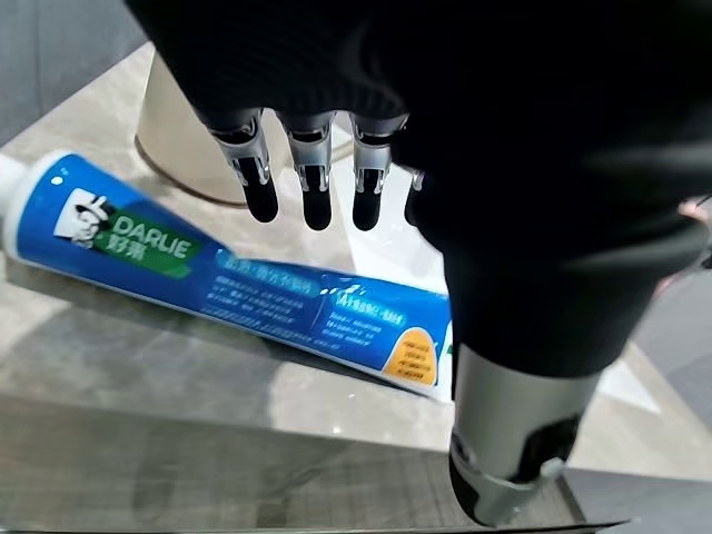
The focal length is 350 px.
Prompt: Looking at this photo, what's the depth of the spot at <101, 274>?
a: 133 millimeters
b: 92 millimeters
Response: a

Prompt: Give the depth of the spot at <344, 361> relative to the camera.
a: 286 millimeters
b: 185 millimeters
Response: b

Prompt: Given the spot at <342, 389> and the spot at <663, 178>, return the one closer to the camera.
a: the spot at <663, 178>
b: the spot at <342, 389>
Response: a

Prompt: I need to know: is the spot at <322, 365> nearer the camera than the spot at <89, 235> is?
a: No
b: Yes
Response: a

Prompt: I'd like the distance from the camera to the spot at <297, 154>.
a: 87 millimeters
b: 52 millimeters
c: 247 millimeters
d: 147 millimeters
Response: d

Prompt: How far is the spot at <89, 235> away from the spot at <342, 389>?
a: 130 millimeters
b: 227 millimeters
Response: a

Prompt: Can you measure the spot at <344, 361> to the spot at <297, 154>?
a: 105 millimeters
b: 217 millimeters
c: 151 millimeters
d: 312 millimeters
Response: a

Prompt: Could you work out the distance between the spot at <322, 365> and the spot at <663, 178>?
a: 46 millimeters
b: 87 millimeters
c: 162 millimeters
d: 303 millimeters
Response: c

